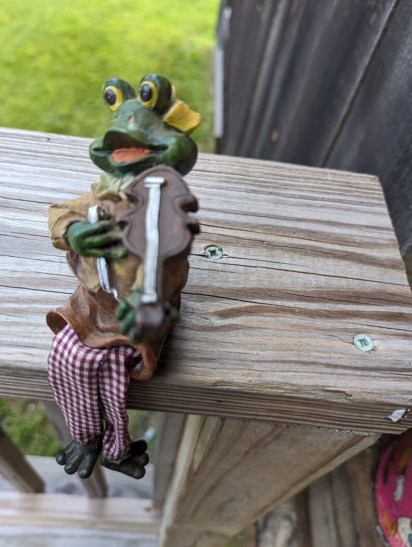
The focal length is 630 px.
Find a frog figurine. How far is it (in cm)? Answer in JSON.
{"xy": [120, 271], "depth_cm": 21.5}
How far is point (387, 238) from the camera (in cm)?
30.6
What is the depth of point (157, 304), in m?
0.19
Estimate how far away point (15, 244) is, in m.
0.28
